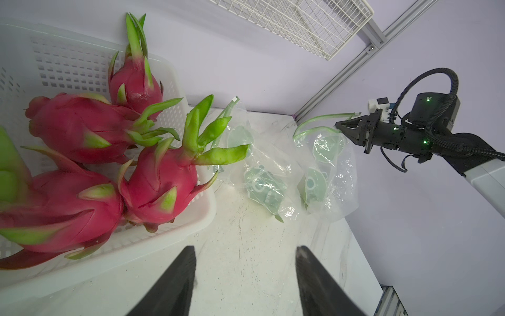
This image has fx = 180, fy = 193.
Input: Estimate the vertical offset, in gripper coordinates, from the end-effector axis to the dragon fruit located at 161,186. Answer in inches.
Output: 2.1 in down.
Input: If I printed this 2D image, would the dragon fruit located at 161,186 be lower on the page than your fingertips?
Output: No.
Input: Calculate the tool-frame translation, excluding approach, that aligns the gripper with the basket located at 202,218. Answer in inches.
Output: 2.9 in left / 4.8 in down.
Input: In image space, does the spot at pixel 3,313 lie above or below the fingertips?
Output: Below.
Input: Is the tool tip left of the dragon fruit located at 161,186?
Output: No.
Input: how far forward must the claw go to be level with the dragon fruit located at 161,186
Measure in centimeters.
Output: 13.2 cm.
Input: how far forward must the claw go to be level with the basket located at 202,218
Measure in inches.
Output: 5.8 in.
